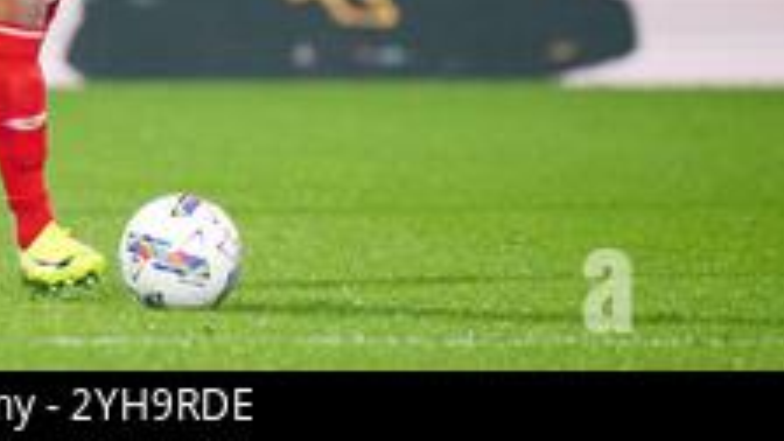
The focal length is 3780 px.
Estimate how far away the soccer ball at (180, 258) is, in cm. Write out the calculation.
Endpoints: (117, 250), (243, 250)
Actual size ≈ 32.5 cm
Size in pixels = 243 - 117 = 126 px
Depth = focal length × actual size / size in pixels = 3780 × 32.5 / 126 = 975.0 cm
